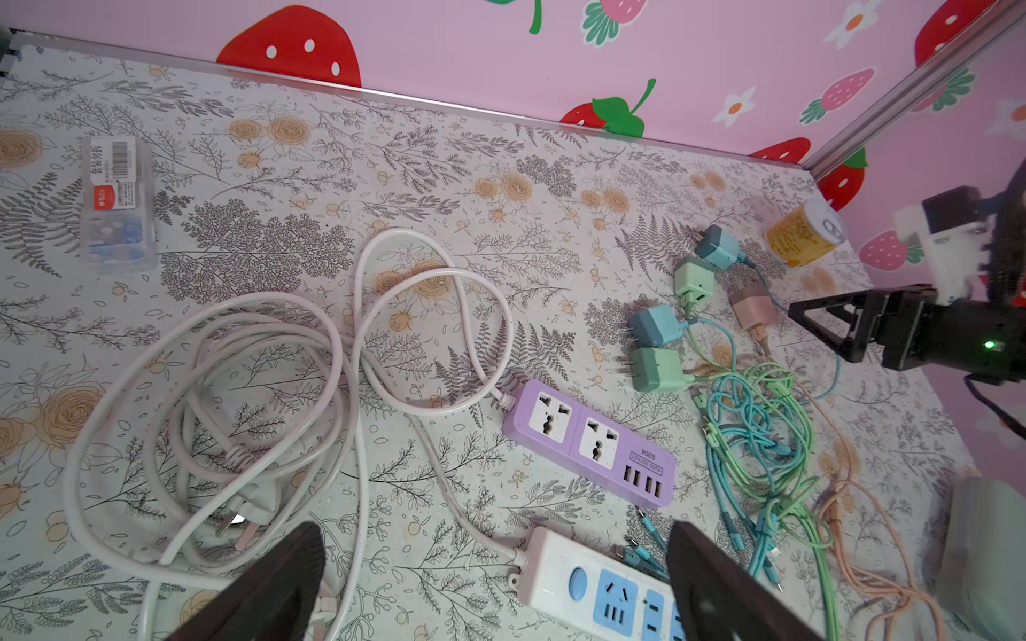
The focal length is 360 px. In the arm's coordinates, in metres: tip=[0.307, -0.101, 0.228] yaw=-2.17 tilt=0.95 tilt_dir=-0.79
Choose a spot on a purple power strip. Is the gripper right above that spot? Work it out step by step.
Purple power strip: pixel (550, 423)
Where the gripper would land: (422, 532)
Error right in the image ~ 0.102 m
Error up in the image ~ 0.078 m
Image right, in the arm's axes = (cos(yaw), sin(yaw)) = (cos(-2.17), sin(-2.17)) = (-0.564, -0.826)
Image up, in the arm's axes = (-sin(yaw), cos(yaw)) = (0.826, -0.564)
Move = error right * image right + error up * image up = 0.102 * (-0.564, -0.826) + 0.078 * (0.826, -0.564) = (0.007, -0.128) m
New position = tip + move = (0.307, -0.101) + (0.007, -0.128) = (0.314, -0.229) m
Distance to move = sqrt(0.007**2 + (-0.128)**2) = 0.128 m
Lined up (within 0.02 m)? 0.128 >= 0.02, so no
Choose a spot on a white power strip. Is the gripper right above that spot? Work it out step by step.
White power strip: pixel (582, 588)
Where the gripper would land: (422, 532)
Error right in the image ~ 0.120 m
Error up in the image ~ -0.038 m
Image right, in the arm's axes = (cos(yaw), sin(yaw)) = (cos(-2.17), sin(-2.17)) = (-0.564, -0.826)
Image up, in the arm's axes = (-sin(yaw), cos(yaw)) = (0.826, -0.564)
Move = error right * image right + error up * image up = 0.120 * (-0.564, -0.826) + (-0.038) * (0.826, -0.564) = (-0.099, -0.078) m
New position = tip + move = (0.307, -0.101) + (-0.099, -0.078) = (0.208, -0.179) m
Distance to move = sqrt((-0.099)**2 + (-0.078)**2) = 0.126 m
Lined up (within 0.02 m)? 0.126 >= 0.02, so no
